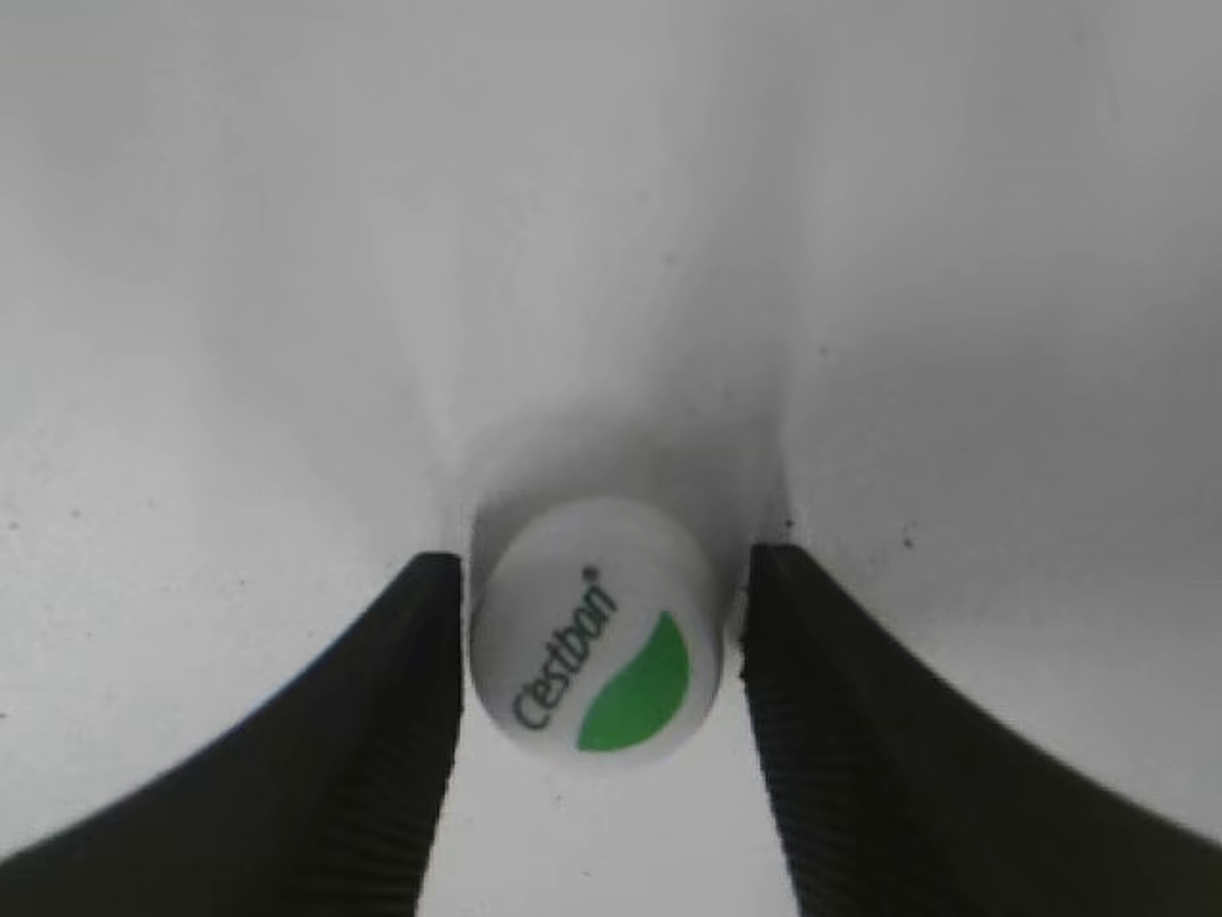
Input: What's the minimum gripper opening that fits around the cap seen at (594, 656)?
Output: 2.9 centimetres
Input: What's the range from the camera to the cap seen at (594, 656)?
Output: 10.6 centimetres
